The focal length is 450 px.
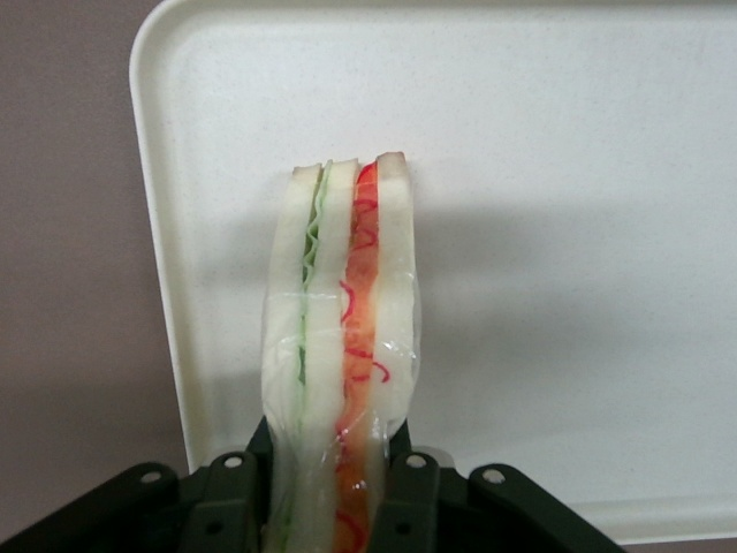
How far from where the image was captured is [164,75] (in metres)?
0.177

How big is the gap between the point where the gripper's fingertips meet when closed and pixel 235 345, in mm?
72

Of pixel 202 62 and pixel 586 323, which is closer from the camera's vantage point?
pixel 202 62

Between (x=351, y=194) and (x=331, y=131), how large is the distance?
4.2 cm

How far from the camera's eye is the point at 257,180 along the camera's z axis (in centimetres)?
19.0

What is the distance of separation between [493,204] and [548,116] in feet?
0.141

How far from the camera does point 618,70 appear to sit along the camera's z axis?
18.8cm

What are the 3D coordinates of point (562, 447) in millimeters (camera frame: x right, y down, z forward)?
(100, 87, 233)

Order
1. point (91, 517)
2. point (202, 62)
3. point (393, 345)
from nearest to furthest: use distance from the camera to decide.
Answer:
point (91, 517) < point (393, 345) < point (202, 62)

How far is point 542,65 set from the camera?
18.5 cm

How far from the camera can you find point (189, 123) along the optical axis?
0.183 m

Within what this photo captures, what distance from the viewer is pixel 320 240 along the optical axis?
146 mm

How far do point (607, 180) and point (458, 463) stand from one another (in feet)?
0.512

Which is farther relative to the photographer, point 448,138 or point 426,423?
point 426,423

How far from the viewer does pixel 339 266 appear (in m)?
0.138

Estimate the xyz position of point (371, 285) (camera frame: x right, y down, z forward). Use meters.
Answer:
(0.000, 0.001, 0.133)

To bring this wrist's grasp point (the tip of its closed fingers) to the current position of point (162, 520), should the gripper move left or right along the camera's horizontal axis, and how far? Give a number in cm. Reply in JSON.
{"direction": "left", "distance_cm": 3.7}

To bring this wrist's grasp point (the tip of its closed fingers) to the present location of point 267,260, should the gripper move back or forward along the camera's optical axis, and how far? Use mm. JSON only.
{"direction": "forward", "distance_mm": 36}

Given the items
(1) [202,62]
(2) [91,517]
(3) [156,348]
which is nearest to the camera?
(2) [91,517]

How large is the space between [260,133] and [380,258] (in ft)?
0.285

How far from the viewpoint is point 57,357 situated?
20.9 cm

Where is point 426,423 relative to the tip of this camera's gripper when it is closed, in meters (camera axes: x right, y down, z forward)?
(0.040, 0.018, 0.061)

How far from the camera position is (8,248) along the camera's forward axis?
0.195 metres

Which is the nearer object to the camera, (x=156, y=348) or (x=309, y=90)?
(x=309, y=90)

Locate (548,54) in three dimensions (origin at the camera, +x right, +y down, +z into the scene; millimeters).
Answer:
(73, -95, 184)

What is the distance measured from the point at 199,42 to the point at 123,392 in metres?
0.162
